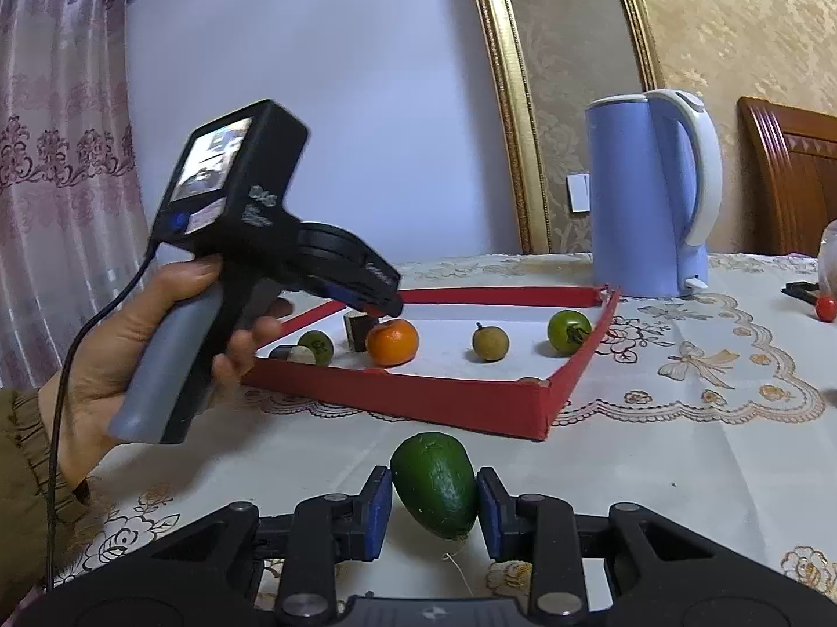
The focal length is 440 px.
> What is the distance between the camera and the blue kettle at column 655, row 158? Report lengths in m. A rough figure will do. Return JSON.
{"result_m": 0.37}
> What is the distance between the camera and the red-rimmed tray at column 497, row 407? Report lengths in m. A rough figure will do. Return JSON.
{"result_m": 0.23}
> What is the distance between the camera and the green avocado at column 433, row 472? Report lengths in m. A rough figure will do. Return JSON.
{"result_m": 0.13}
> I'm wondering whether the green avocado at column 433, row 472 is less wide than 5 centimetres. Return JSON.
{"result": true}
